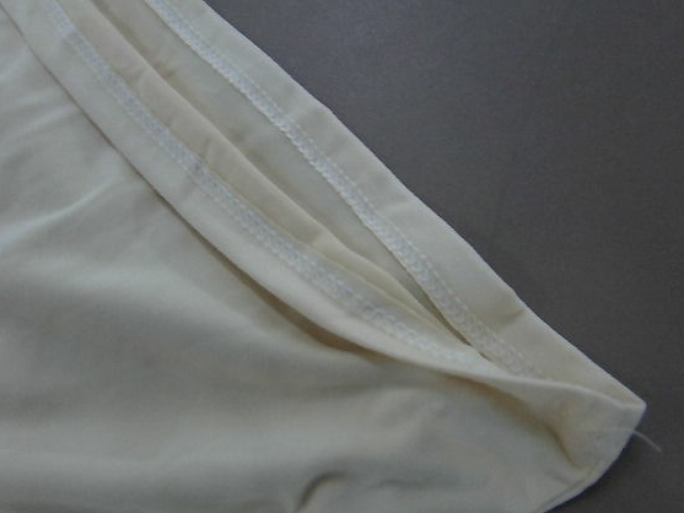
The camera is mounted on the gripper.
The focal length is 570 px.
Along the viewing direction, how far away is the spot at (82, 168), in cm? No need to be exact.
21 centimeters

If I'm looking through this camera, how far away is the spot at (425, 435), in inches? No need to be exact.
7 inches

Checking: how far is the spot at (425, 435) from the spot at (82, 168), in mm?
155 millimeters

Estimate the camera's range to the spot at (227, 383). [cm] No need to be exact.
18 centimeters

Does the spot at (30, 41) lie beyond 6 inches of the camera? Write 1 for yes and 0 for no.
1

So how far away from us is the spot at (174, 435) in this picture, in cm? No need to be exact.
18 centimeters

